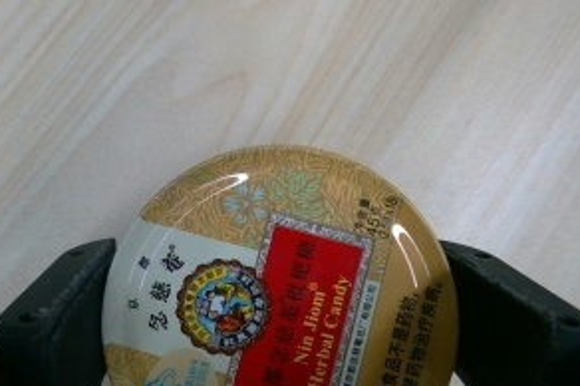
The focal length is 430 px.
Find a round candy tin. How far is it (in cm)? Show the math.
Location: (279, 309)
Opposite edges: (104, 311), (455, 311)
Apparent size = 455 − 104 = 351 px
True size ≈ 6.7 cm
Depth = focal length × true size / apparent size = 430 × 6.7 / 351 = 8.2 cm
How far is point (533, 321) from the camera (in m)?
0.07
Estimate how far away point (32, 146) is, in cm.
12.9
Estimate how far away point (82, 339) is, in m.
0.08
